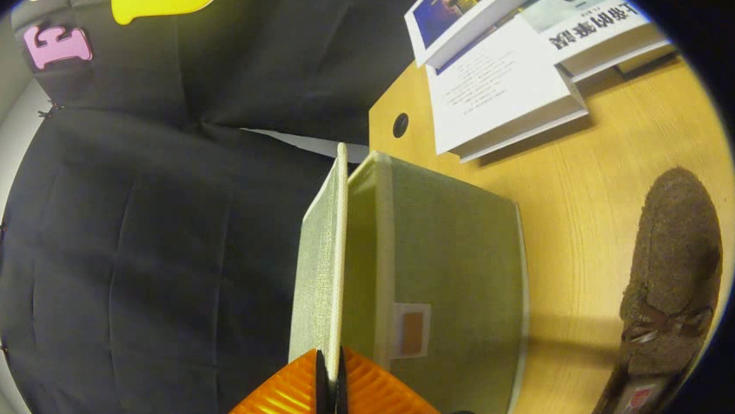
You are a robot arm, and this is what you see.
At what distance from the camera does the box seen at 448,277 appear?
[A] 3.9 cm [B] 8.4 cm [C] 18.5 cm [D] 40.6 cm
[C] 18.5 cm
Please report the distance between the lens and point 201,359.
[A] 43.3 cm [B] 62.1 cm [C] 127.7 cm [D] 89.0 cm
[B] 62.1 cm
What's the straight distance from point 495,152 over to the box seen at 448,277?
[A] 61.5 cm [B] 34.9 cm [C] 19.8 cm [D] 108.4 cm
[C] 19.8 cm
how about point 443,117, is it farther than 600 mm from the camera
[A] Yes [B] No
[B] No
